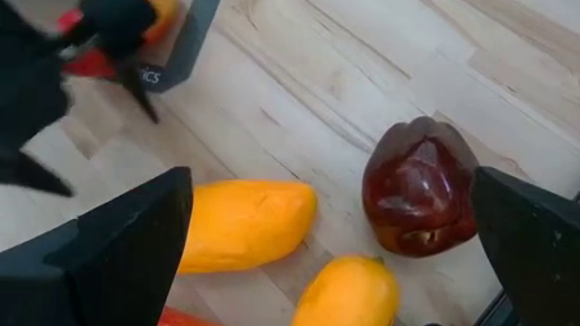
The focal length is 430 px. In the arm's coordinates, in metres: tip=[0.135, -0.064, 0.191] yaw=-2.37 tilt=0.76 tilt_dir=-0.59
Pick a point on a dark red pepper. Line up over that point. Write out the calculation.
Dark red pepper: at (420, 189)
Going straight down, the gripper lands at: (363, 245)
Gap right in the picture ≈ 0.035 m
Gap up in the picture ≈ 0.025 m
Picture right, in the arm's axes = (cos(yaw), sin(yaw)) = (cos(-2.37), sin(-2.37)) = (-0.717, -0.697)
Picture up, in the arm's axes = (-sin(yaw), cos(yaw)) = (0.697, -0.717)
Move = gap right * picture right + gap up * picture up = 0.035 * (-0.717, -0.697) + 0.025 * (0.697, -0.717) = (-0.008, -0.042) m
New position = tip + move = (0.135, -0.064) + (-0.008, -0.042) = (0.127, -0.106) m
Distance to move = sqrt((-0.008)^2 + (-0.042)^2) = 0.043 m
Lined up to begin with (within 0.02 m)? 0.043 >= 0.02, so no
